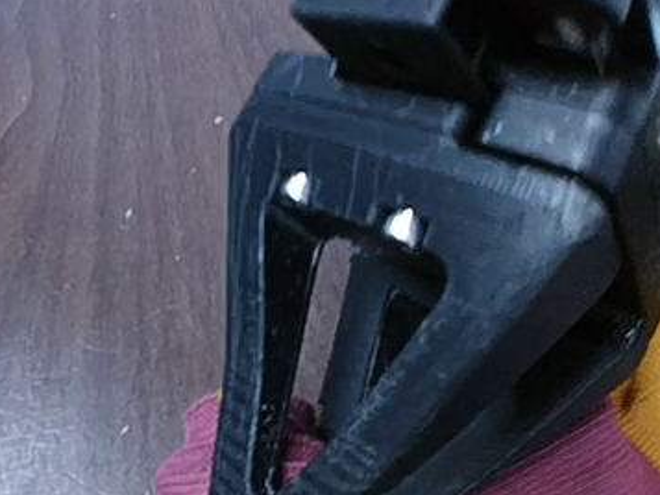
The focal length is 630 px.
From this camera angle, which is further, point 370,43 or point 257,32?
point 257,32

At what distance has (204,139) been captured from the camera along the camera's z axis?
0.205 meters

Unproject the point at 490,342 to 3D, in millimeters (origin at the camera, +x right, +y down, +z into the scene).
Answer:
(20, 11, 75)

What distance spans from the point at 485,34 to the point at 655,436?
0.116 metres

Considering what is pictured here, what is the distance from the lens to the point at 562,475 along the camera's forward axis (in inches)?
5.34

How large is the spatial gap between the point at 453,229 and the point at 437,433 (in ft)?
0.091

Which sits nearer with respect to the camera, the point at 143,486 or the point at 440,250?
the point at 440,250

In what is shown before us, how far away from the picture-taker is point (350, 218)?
9.0 cm

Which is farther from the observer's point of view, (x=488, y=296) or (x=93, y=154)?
(x=93, y=154)

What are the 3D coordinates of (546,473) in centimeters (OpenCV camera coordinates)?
(5.2, 5.2, 13.6)

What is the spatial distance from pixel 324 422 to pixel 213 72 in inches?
5.80

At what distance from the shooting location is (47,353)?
153 mm

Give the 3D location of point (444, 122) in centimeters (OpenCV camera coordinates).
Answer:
(1.6, -1.7, 8.3)

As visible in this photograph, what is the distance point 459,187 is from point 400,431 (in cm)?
3.3

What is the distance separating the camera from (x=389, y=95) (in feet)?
0.297

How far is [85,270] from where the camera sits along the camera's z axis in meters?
0.170

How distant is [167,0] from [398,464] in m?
0.241

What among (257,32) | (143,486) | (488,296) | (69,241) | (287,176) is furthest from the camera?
(257,32)

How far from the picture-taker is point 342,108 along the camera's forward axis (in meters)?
0.094

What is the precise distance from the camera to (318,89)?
0.098 meters

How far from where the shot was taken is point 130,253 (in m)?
0.174

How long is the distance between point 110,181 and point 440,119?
0.450 ft

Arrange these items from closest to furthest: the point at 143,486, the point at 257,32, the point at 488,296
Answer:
the point at 488,296 → the point at 143,486 → the point at 257,32
